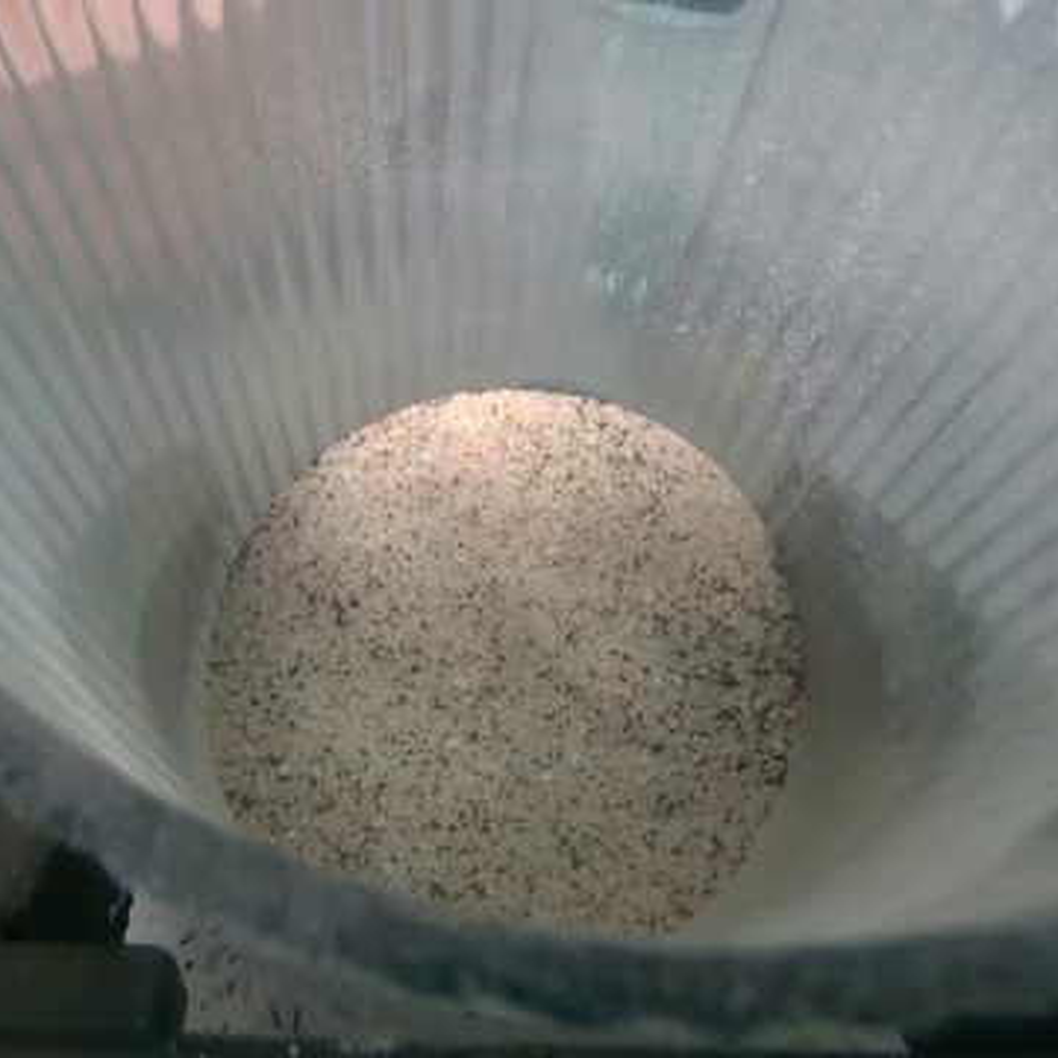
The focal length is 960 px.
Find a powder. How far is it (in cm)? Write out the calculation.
Position in the image: (506, 645)
Edges: (225, 594), (796, 708)
Apparent span = √((796 - 225)² + (708 - 594)²) = 582 px
True span ≈ 8.9 cm
Distance = focal length · true span / apparent span = 960 · 8.9 / 582 = 14.7 cm
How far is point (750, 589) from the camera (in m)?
0.150
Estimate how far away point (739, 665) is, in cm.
14.5
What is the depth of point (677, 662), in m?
0.145
